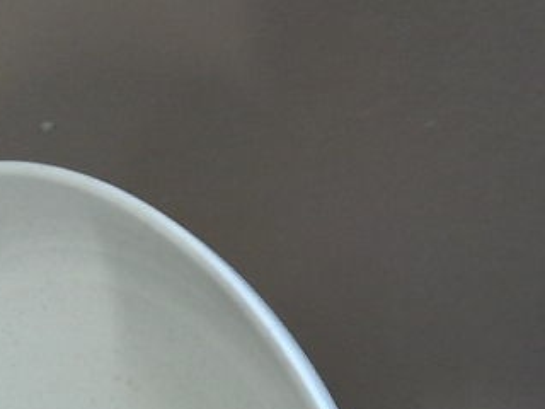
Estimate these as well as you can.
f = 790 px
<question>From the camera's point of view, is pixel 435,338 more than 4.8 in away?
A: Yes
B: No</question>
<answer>A</answer>
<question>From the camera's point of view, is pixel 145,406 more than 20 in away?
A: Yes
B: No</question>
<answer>B</answer>
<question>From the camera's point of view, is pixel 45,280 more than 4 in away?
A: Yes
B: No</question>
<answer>A</answer>
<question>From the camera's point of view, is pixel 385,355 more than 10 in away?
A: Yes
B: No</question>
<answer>B</answer>
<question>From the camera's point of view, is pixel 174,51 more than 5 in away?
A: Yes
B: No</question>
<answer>A</answer>
